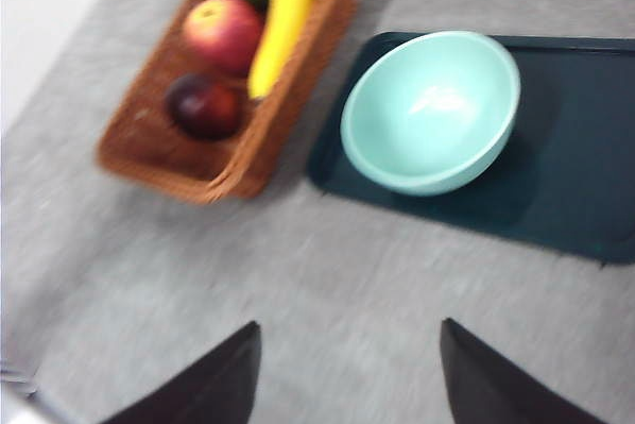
The left/right gap between the gripper fingers and the yellow banana at x=277, y=23 measures 6.6 cm left.
In its own frame, the gripper should go toward the red apple-like fruit at x=224, y=31 by 11.6 cm left and 7.5 cm up.
To center on the dark maroon plum at x=204, y=107, the arm must translate left.
Seen from the wrist camera, the brown wicker basket at x=158, y=156 is offset from the fingertips by 19.6 cm left.
The forward offset of the dark maroon plum at x=204, y=107 from the gripper's fingertips along the gripper's axis is 33.6 cm.
